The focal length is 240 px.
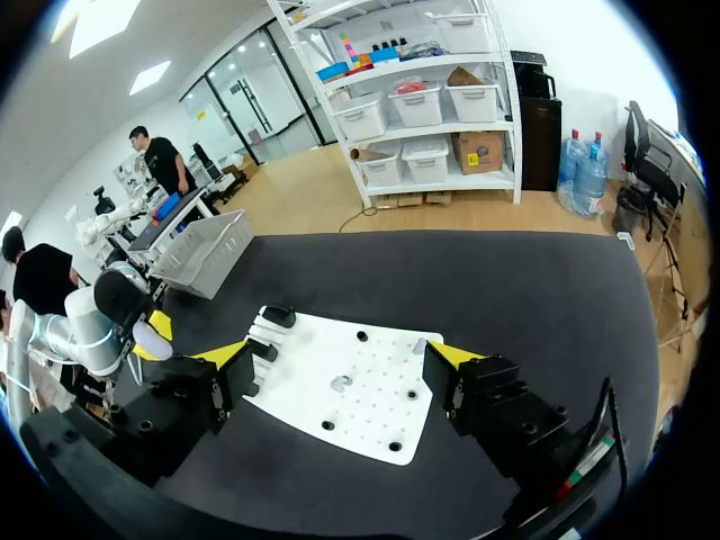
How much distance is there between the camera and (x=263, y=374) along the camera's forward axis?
303 millimetres

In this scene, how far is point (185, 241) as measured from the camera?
68.6 cm

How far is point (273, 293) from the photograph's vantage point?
42.3 centimetres

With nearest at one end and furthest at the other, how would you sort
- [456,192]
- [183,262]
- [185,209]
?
[183,262] < [185,209] < [456,192]

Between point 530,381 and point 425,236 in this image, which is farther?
point 425,236

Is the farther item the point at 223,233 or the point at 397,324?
the point at 223,233

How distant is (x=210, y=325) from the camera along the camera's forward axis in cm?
42.9

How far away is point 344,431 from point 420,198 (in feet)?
5.393

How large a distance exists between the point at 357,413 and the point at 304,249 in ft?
1.094

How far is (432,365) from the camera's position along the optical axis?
0.094 meters

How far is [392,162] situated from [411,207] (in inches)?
14.29

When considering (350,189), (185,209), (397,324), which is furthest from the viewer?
(350,189)

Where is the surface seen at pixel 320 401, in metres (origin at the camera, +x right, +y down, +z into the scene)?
(-0.031, 0.167, 0.251)

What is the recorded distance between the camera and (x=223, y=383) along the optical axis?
72 millimetres

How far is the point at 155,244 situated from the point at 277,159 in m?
3.266

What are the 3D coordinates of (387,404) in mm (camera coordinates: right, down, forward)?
(45, 155, 224)

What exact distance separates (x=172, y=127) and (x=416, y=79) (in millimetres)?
4332

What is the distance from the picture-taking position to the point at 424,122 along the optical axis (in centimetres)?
116.4

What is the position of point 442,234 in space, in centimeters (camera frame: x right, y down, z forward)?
(15.8, -4.6, 36.6)

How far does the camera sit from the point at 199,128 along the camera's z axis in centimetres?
347.9

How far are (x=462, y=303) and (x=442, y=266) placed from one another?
0.070 meters

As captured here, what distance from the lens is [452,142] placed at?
1465 mm

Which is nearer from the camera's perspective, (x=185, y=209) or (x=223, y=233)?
(x=223, y=233)
